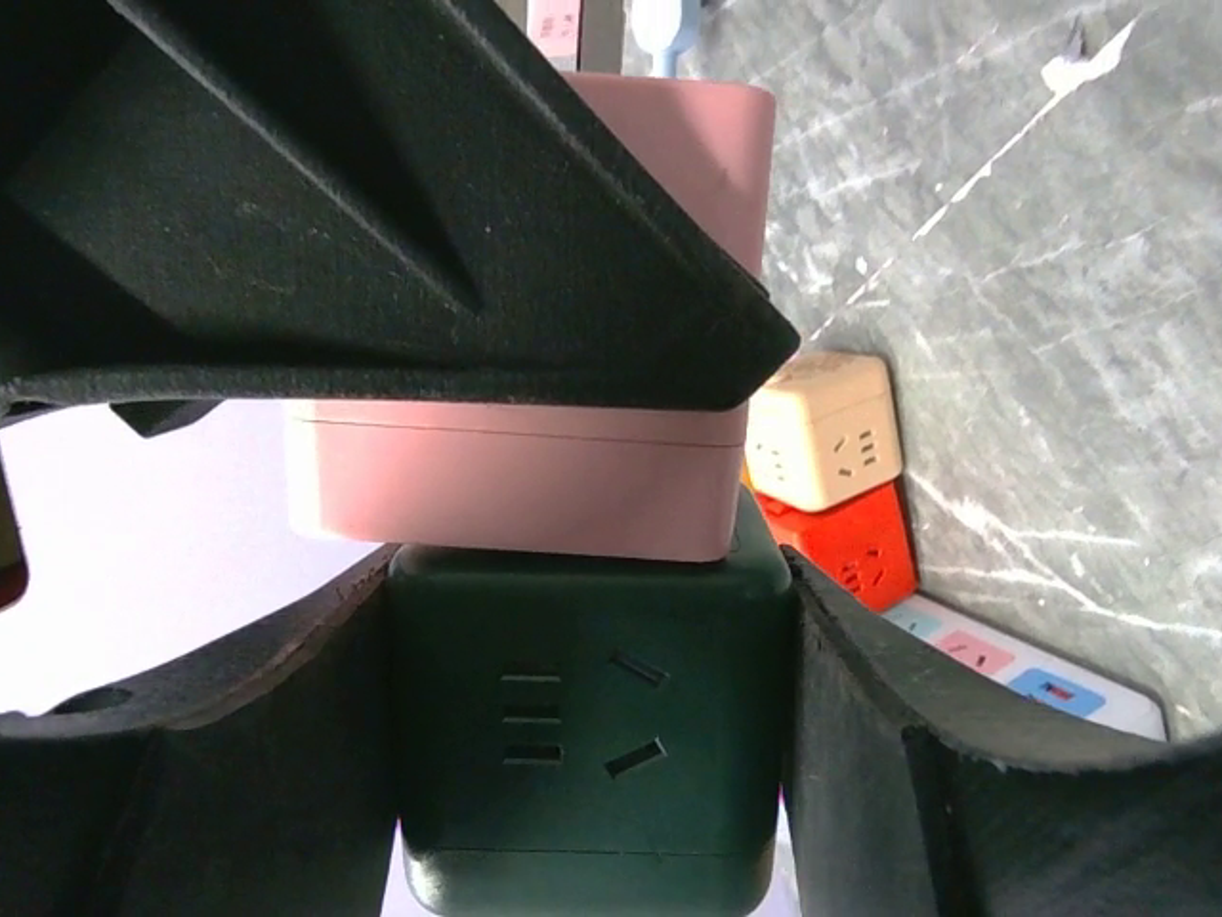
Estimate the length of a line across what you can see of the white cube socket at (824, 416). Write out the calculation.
Real size ≈ 7.2 cm
Edge pixels: (824, 354), (824, 509)
Apparent size = 509 - 354 = 155 px
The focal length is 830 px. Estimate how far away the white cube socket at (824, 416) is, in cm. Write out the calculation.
Depth = focal length × real size / apparent size = 830 × 7.2 / 155 = 38.6 cm
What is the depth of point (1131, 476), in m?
0.279
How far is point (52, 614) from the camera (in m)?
0.639
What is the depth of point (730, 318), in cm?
9.3
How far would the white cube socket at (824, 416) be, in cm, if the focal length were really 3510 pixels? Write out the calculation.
Depth = focal length × real size / apparent size = 3510 × 7.2 / 155 = 163.0 cm
